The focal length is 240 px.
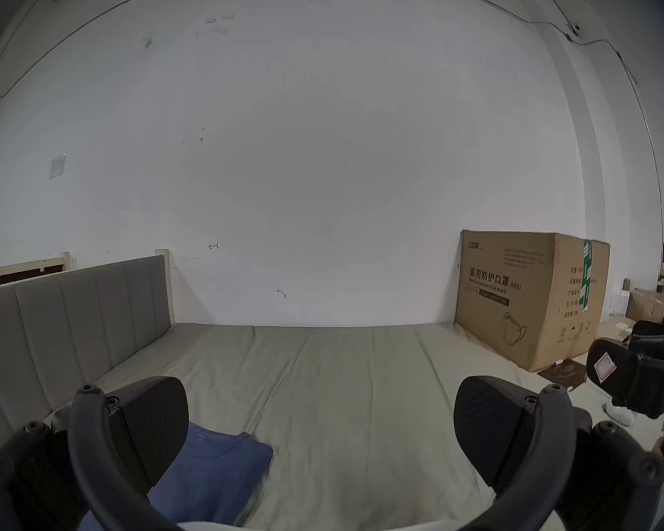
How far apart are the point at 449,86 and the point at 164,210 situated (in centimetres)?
171.2

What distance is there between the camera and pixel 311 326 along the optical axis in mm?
1164

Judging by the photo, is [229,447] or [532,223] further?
[532,223]

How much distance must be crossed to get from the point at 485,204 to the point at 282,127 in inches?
45.14

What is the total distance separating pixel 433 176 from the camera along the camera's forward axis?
1133 mm

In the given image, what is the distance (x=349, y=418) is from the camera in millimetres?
523

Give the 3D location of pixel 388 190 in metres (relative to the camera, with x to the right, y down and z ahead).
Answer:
(0.272, -0.360, 1.125)

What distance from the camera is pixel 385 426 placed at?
492mm

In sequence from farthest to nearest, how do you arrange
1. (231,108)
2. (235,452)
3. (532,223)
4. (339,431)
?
1. (532,223)
2. (231,108)
3. (339,431)
4. (235,452)

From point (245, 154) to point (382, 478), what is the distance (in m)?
1.272

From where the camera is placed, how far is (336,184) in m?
1.101

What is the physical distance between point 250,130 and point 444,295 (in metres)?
1.302

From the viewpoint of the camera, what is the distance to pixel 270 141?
1046 mm

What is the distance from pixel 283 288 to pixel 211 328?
0.404 meters

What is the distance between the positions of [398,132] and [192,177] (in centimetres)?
105.4

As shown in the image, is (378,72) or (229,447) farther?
(378,72)

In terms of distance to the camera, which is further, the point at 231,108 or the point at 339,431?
the point at 231,108

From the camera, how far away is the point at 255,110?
1.016m

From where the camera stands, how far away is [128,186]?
98.5 centimetres

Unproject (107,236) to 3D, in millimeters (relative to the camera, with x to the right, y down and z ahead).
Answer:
(-1284, -170, 1000)

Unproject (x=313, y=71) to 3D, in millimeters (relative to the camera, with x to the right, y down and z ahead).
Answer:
(-83, -1011, 1011)

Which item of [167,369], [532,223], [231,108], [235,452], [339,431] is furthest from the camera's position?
[532,223]

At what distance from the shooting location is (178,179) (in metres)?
1.019
